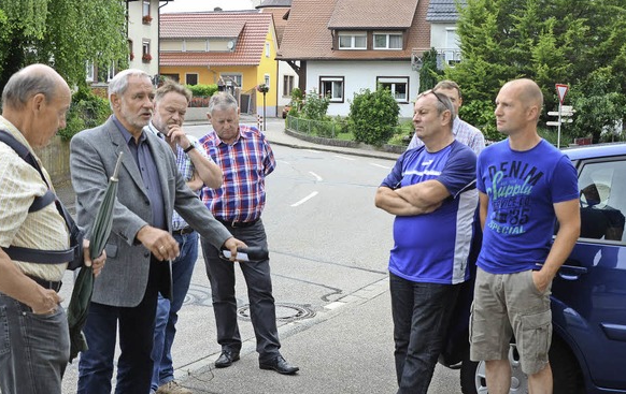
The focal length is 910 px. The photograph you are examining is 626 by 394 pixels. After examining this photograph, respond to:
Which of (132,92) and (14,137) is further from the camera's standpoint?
(132,92)

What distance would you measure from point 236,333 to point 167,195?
2425 mm

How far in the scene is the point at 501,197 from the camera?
4.88m

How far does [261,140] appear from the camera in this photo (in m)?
7.01

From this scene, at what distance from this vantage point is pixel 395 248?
5.58m

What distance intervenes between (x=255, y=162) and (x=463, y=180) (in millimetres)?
2020

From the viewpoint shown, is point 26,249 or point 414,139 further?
point 414,139

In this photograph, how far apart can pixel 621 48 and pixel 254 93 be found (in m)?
39.3

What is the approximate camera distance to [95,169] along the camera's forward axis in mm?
4559

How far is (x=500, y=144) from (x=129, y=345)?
7.44 ft

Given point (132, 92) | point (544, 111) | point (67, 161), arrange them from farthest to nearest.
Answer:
point (544, 111) > point (67, 161) > point (132, 92)

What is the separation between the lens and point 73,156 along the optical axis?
462 cm

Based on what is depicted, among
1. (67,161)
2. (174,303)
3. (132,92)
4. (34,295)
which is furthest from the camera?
(67,161)

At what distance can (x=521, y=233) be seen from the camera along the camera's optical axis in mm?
4812

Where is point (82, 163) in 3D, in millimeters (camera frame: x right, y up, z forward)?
(-1154, 167, 4571)

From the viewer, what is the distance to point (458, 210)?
545 cm

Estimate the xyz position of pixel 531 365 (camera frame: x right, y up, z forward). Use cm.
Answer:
(117, -90, 486)

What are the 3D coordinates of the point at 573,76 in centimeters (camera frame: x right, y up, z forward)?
(1116, 515, 3910)

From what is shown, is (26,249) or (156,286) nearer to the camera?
(26,249)

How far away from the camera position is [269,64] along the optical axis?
3091 inches

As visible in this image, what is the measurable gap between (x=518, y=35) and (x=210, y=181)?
36594 millimetres

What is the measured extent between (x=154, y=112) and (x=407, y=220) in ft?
5.88

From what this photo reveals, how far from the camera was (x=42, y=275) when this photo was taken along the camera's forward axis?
355 cm
